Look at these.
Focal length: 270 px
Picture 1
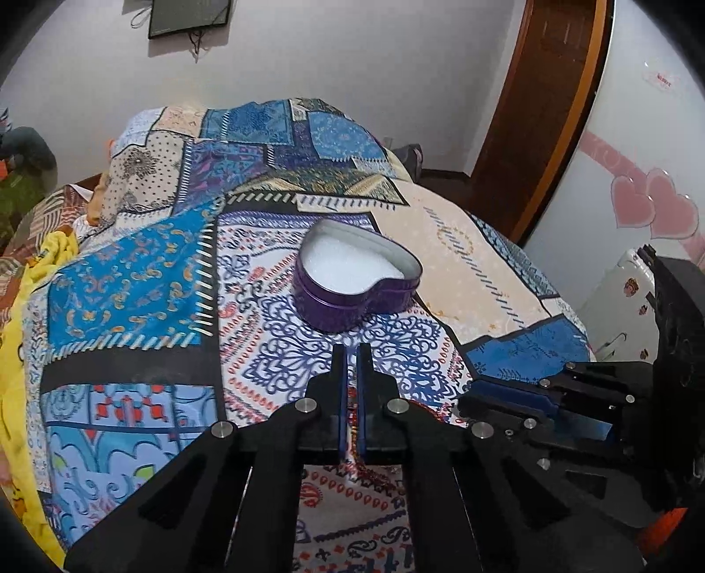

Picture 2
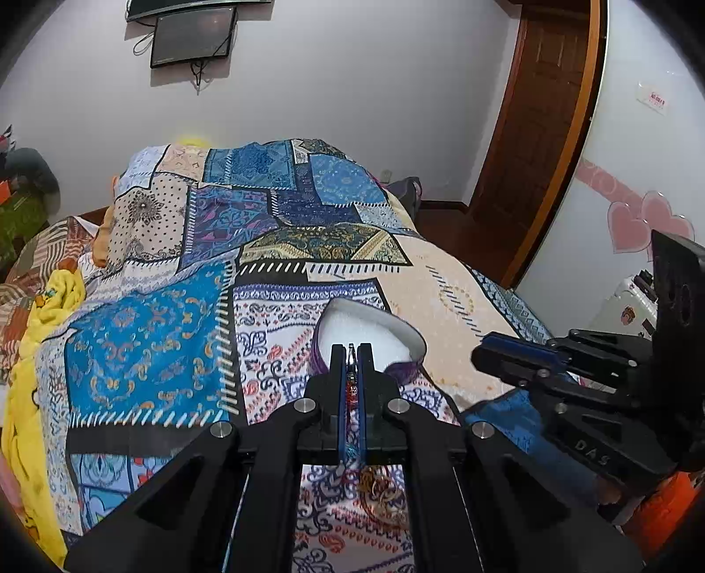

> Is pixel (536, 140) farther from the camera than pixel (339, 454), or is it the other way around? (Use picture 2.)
pixel (536, 140)
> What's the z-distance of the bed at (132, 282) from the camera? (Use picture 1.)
7.2 inches
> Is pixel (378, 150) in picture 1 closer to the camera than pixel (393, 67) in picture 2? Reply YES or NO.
YES
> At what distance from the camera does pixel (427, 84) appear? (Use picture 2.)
52.3 inches
